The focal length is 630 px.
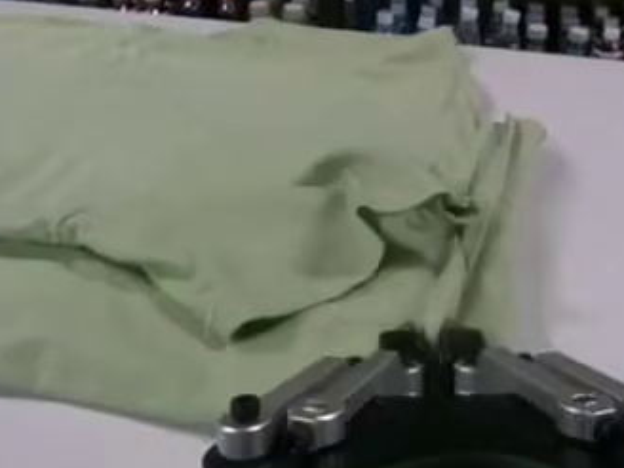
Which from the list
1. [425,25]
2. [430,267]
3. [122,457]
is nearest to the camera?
[122,457]

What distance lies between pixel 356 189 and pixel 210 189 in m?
0.076

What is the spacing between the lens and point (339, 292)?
262mm

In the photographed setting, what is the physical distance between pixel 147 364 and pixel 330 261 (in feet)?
0.274

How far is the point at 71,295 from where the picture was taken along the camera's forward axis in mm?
277

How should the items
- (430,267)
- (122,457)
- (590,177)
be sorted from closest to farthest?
1. (122,457)
2. (430,267)
3. (590,177)

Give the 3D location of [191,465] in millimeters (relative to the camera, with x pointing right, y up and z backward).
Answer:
(-36, -72, -209)

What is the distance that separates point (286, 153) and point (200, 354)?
141 mm

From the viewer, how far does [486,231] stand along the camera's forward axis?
0.271 m

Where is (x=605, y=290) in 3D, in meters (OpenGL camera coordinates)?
(0.127, -0.025, -0.258)

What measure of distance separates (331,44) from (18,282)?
0.296m

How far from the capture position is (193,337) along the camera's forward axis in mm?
253

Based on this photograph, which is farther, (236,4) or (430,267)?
(236,4)

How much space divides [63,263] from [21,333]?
45 millimetres

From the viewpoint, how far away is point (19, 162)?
361 mm

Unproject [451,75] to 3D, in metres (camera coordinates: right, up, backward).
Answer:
(0.099, 0.112, -0.431)

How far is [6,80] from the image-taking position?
44.5 centimetres

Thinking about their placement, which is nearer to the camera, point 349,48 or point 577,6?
point 349,48

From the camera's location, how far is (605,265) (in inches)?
10.69

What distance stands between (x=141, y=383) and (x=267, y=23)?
37.0 centimetres

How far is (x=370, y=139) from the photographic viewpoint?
36.2 centimetres

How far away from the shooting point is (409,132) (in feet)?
1.216
